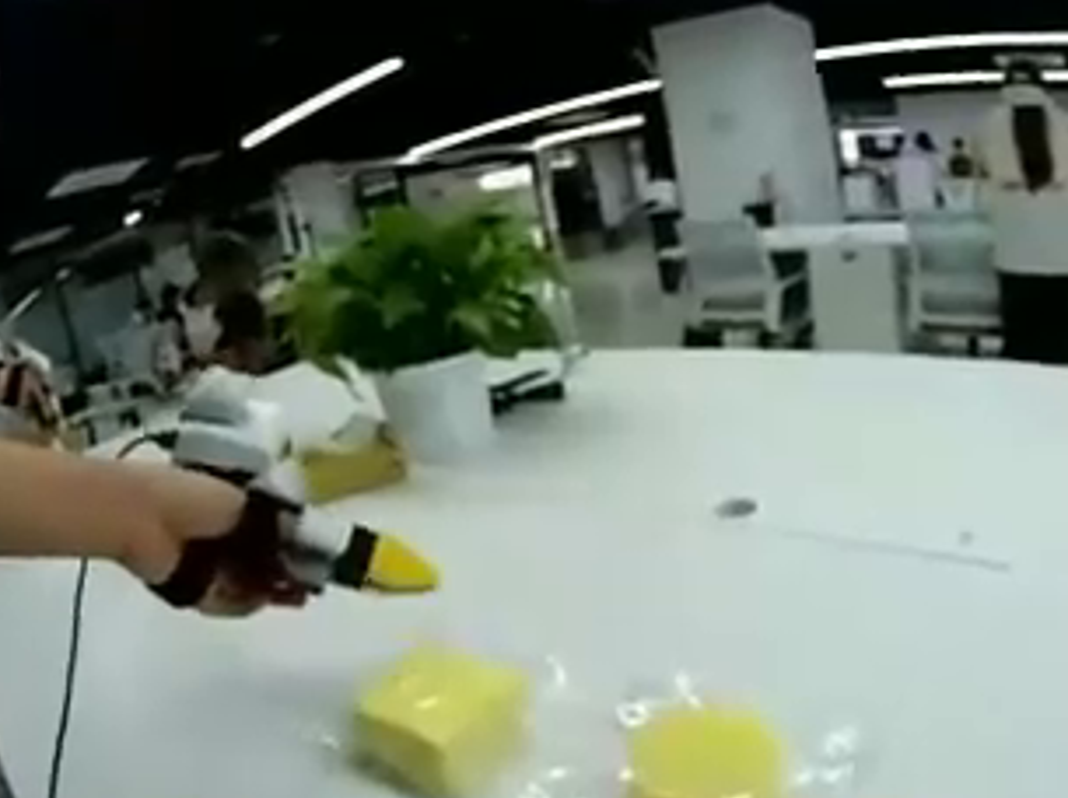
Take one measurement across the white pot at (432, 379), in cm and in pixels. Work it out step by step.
Actual span: about 13.0 cm
Opposite edges: (393, 422), (492, 399)
Span in pixels = sqrt((492 - 393)^2 + (422 - 399)^2) = 102 px
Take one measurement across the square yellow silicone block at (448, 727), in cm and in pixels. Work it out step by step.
Actual span: about 9.5 cm
Opposite edges: (360, 698), (516, 750)
Span in pixels = sqrt((516 - 360)^2 + (750 - 698)^2) = 164 px
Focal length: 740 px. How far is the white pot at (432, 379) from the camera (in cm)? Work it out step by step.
Depth = focal length * actual span / span in pixels = 740 * 13.0 / 102 = 94.3 cm
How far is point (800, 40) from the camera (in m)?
4.669
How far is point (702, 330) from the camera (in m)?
3.589
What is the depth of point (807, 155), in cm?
493.7
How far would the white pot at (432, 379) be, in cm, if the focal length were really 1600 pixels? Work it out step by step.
Depth = focal length * actual span / span in pixels = 1600 * 13.0 / 102 = 203.9 cm
